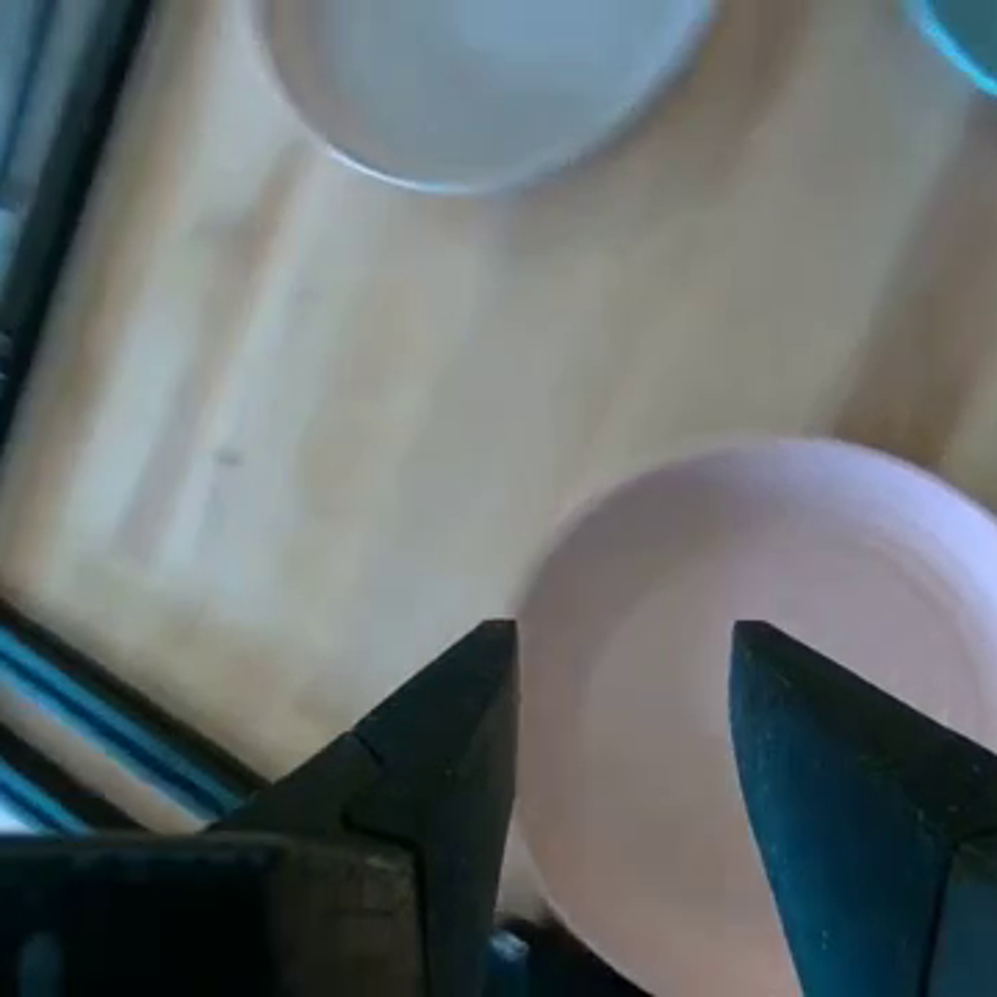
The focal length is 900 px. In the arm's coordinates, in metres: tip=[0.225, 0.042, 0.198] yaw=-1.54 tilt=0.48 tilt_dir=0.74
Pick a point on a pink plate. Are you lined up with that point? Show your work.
Pink plate: pixel (804, 535)
Going straight down, the gripper lands at: (783, 563)
Offset right in the picture ≈ 0.007 m
Offset up in the picture ≈ 0.010 m
Picture right, in the arm's axes = (cos(yaw), sin(yaw)) = (cos(-1.54), sin(-1.54)) = (0.031, -1.000)
Picture up, in the arm's axes = (-sin(yaw), cos(yaw)) = (1.000, 0.031)
Move = offset right × picture right + offset up × picture up = 0.007 × (0.031, -1.000) + 0.010 × (1.000, 0.031) = (0.010, -0.007) m
New position = tip + move = (0.225, 0.042) + (0.010, -0.007) = (0.235, 0.035) m
Distance to move = √(0.010² + (-0.007)²) = 0.012 m
Lined up (within 0.02 m)? 0.012 < 0.02, so yes
